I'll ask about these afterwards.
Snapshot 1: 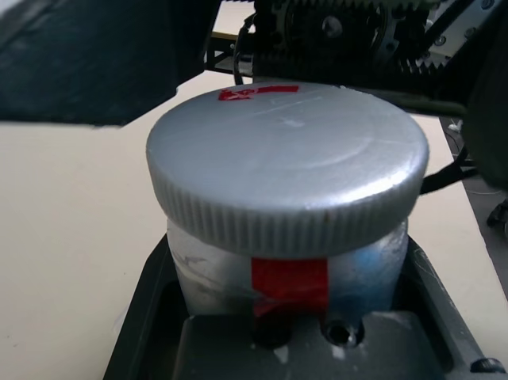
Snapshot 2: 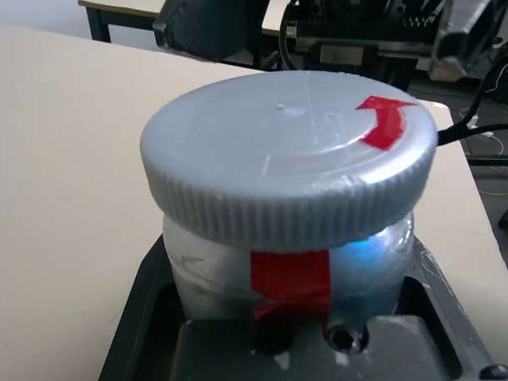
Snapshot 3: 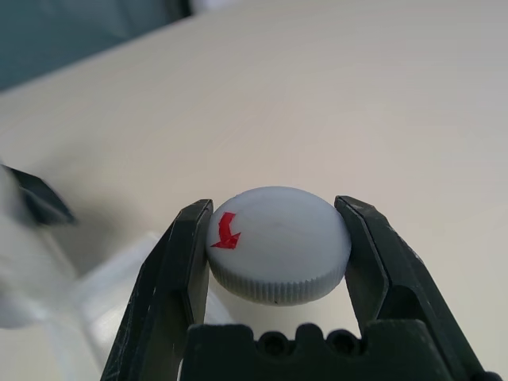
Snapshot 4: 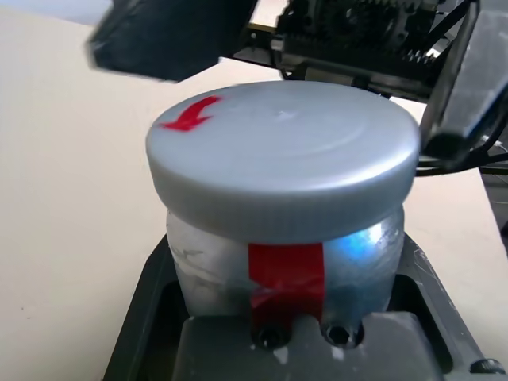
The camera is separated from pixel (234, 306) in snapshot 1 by 2.7in.
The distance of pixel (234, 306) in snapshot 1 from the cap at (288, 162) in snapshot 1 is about 1.3in.
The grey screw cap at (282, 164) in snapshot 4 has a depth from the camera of 2.3in.
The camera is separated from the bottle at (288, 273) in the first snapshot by 2.5in.
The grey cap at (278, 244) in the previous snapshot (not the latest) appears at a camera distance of 4.1in.
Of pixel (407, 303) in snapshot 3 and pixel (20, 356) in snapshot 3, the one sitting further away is pixel (20, 356) in snapshot 3.
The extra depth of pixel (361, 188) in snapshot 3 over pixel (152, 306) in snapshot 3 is 9.0in.
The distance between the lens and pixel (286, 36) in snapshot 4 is 5.4in.
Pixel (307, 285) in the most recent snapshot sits 2.4in from the camera.
